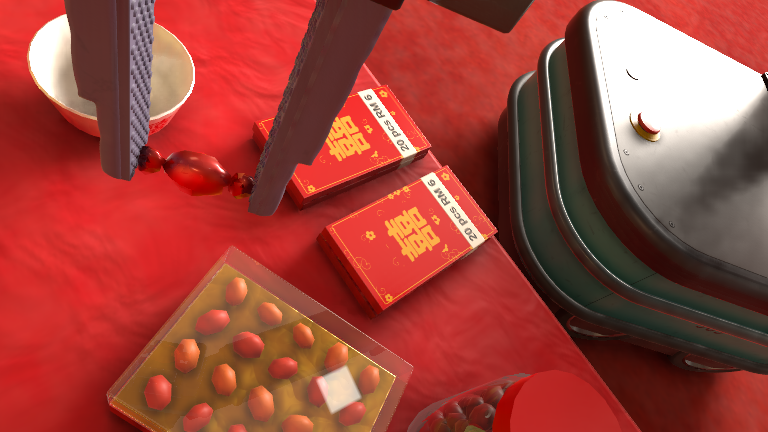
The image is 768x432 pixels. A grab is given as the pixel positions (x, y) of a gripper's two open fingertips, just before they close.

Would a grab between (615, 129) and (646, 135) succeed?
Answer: No

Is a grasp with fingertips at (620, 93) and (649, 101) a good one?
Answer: No

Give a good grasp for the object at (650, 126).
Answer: [[630, 109], [660, 142]]

